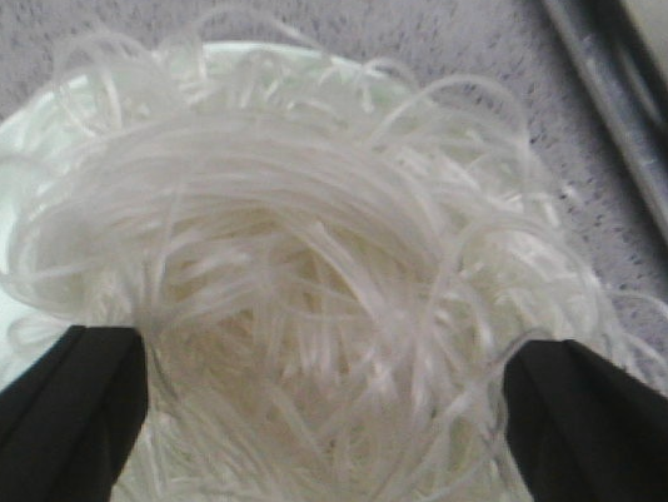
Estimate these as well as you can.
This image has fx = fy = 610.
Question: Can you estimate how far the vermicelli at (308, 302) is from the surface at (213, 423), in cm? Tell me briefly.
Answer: Measured in 3D, the distance from the surface at (213, 423) to the vermicelli at (308, 302) is 3.1 centimeters.

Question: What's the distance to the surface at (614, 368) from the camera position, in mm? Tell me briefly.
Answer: The surface at (614, 368) has a depth from the camera of 95 millimeters.

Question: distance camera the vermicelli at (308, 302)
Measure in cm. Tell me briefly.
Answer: The depth of the vermicelli at (308, 302) is 12.6 centimeters.

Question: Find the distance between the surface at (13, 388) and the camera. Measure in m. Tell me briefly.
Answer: The surface at (13, 388) lies at roughly 0.089 meters from the camera.

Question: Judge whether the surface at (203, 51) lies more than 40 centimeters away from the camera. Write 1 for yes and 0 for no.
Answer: 0

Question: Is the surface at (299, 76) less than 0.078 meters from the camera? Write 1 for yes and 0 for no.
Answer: 0

